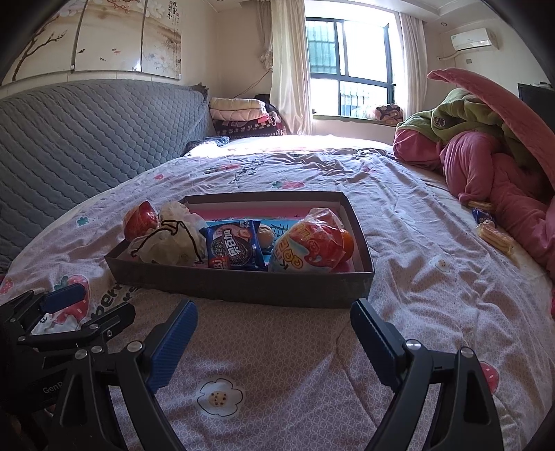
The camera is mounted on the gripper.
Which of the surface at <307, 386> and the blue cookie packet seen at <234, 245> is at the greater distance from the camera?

The blue cookie packet seen at <234, 245> is further away.

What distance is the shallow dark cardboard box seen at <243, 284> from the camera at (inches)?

It's 7.0 in away.

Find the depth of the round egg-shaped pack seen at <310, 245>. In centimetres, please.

Close to 15.9 cm.

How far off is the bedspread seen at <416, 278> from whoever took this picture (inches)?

About 7.8 in from the camera.

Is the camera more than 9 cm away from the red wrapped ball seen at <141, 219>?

Yes

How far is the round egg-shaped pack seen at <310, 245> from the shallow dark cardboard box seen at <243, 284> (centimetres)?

~6.6 cm

